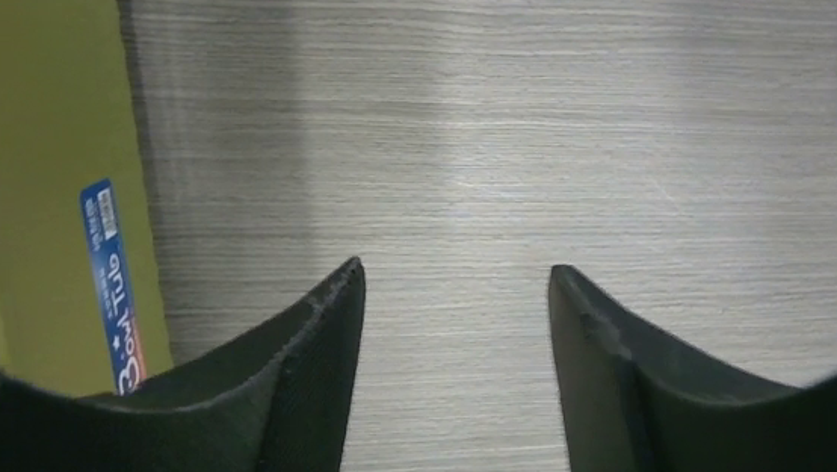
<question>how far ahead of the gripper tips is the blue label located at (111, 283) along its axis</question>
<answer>1.4 inches</answer>
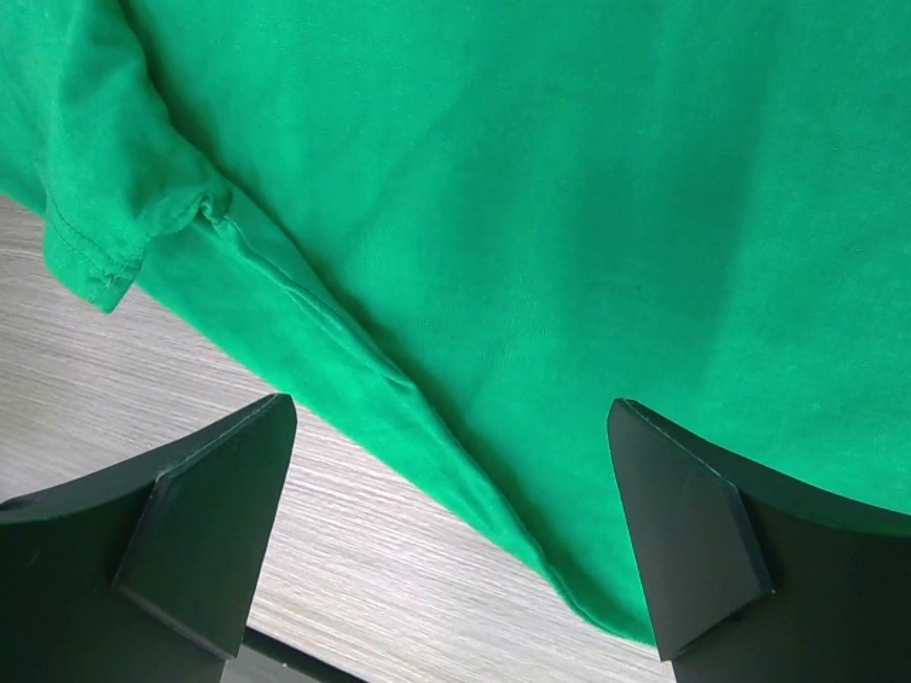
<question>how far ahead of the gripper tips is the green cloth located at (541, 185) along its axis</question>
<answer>3.0 inches</answer>
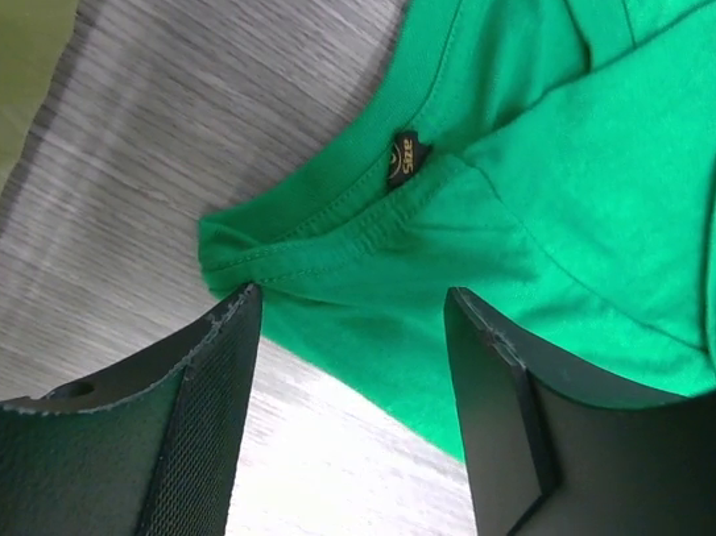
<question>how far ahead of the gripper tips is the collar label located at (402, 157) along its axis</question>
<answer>1.4 inches</answer>
